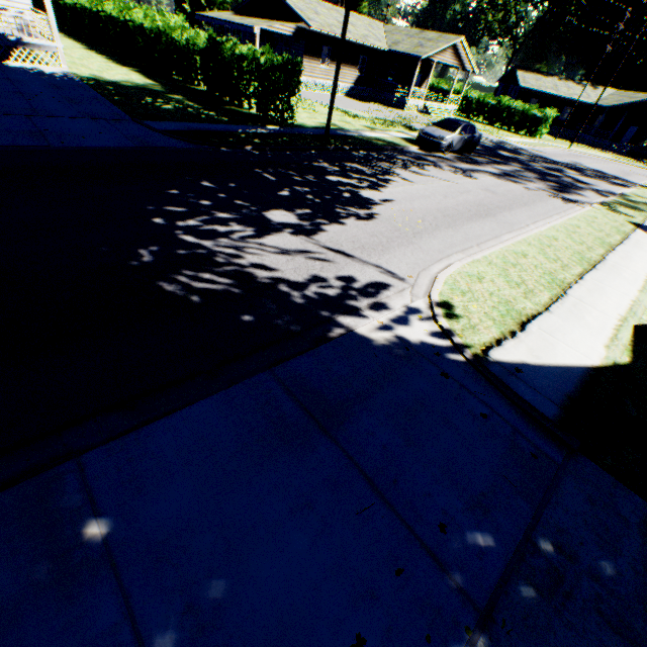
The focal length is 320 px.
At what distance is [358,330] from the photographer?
521 cm

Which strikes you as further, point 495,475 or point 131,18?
point 131,18

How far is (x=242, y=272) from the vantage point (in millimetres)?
5844

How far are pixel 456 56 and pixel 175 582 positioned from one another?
1797 inches

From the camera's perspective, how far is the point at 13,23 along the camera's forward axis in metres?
18.1

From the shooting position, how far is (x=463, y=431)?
4.04 m

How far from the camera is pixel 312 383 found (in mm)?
4191

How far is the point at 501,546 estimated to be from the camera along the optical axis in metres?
3.15

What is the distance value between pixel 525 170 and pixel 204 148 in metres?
19.0

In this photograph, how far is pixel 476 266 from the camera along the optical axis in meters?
7.72

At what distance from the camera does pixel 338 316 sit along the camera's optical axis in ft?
17.7

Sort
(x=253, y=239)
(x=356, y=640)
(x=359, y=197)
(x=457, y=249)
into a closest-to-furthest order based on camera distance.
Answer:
(x=356, y=640), (x=253, y=239), (x=457, y=249), (x=359, y=197)

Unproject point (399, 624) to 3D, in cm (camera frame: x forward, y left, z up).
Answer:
(256, -60, -238)

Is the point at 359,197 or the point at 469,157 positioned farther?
the point at 469,157

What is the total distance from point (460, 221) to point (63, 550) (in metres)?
11.2

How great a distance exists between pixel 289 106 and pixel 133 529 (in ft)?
57.7

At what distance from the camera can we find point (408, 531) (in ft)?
10.1

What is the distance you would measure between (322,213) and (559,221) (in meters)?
9.50

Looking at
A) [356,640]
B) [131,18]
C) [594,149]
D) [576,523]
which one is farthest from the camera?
[594,149]

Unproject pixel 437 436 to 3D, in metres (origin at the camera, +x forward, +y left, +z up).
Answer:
(3.91, -1.37, -1.36)

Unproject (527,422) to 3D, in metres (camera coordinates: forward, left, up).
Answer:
(4.38, -2.76, -1.34)

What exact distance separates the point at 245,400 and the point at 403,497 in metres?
2.01

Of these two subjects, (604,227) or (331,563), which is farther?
(604,227)
